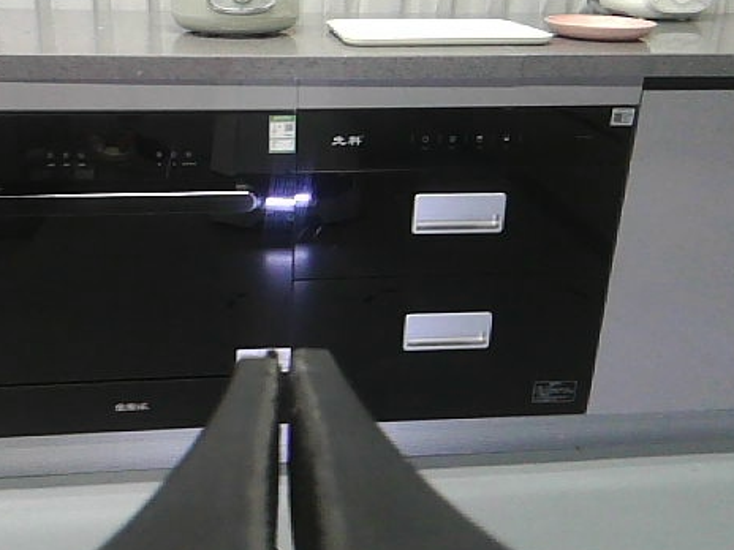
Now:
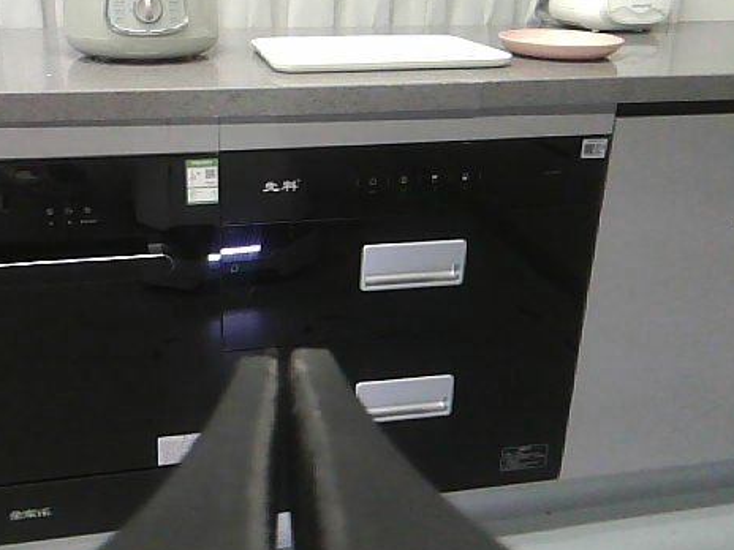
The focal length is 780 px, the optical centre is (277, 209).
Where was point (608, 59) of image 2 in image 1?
[642, 40]
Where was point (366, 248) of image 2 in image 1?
[418, 197]
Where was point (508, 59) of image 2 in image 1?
[550, 38]
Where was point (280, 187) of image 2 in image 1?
[347, 141]
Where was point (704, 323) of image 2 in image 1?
[725, 280]
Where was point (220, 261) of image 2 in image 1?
[294, 203]
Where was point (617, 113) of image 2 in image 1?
[644, 85]
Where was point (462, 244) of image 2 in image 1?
[503, 197]
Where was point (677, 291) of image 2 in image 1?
[700, 249]
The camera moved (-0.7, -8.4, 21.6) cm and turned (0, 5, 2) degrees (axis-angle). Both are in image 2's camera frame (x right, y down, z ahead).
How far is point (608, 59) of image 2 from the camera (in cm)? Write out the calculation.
In image 1: (642, 40)
Lens distortion: small
Corrected for the turn = (642, 40) rotated by (0, -5, -2) degrees = (556, 35)
Shift in x = 556 − 608 = -52 px
Pixels from centre = 556 − 277 = 279 px
Depth = (focal length × move right − pixels from centre × move ahead) ÷ shift = (780 × (-0.7) − 279 × 21.6) ÷ (-52) = (-546 − 6026.4) ÷ (-52) = -6572.4 ÷ (-52) = 126.4 cm
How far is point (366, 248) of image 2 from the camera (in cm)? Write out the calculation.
In image 1: (418, 197)
Lens distortion: small
Corrected for the turn = (418, 197) rotated by (0, -5, -2) degrees = (348, 193)
Shift in y = 193 − 248 = -55 px
Pixels from centre = 193 − 209 = -16 px
Depth = (focal length × move down − pixels from centre × move ahead) ÷ shift = (780 × (-8.4) − (-16) × 21.6) ÷ (-55) = (-6552 − (-345.6)) ÷ (-55) = -6206.4 ÷ (-55) = 112.8 cm
